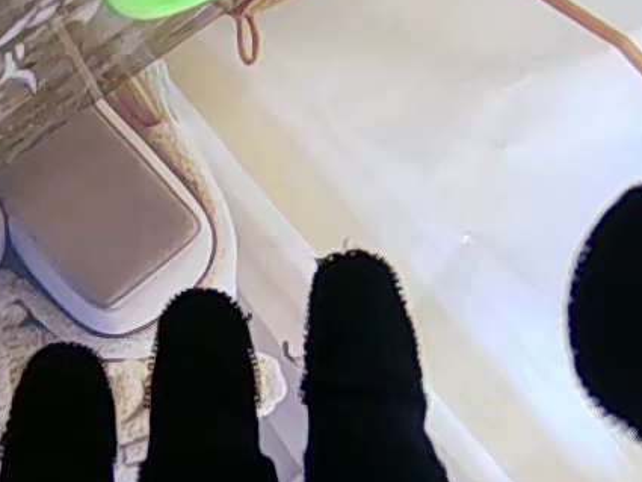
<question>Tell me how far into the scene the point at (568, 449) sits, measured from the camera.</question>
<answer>around 0.488 meters</answer>
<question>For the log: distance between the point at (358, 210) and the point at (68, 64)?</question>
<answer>around 0.197 meters</answer>
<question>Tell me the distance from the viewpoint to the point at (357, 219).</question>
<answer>around 0.507 meters</answer>
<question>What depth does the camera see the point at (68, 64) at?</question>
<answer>around 0.388 meters</answer>
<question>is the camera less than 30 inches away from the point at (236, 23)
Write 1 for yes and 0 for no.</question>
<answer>1</answer>
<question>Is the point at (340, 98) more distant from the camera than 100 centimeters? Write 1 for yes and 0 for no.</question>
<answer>0</answer>
